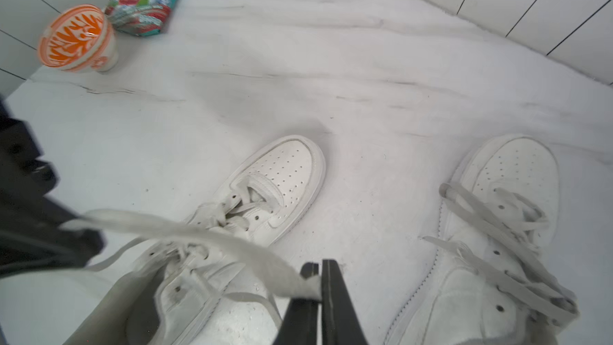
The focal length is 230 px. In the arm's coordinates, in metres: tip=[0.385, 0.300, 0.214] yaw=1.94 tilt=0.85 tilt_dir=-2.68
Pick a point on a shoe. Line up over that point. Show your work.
Shoe: pixel (504, 311)
Where the gripper would land: (336, 252)
Offset right in the picture: about 0.123 m
Offset up in the picture: about -0.031 m
Picture right, in the arm's axes = (cos(yaw), sin(yaw)) = (cos(1.94), sin(1.94)) = (-0.361, 0.933)
Picture up, in the arm's axes = (-sin(yaw), cos(yaw)) = (-0.933, -0.361)
Move = offset right * picture right + offset up * picture up = 0.123 * (-0.361, 0.933) + (-0.031) * (-0.933, -0.361) = (-0.015, 0.126) m
New position = tip + move = (0.385, 0.300) + (-0.015, 0.126) = (0.370, 0.426) m
Distance to move = sqrt((-0.015)^2 + 0.126^2) = 0.127 m
Lined up before moving (within 0.02 m)? 0.127 >= 0.02, so no
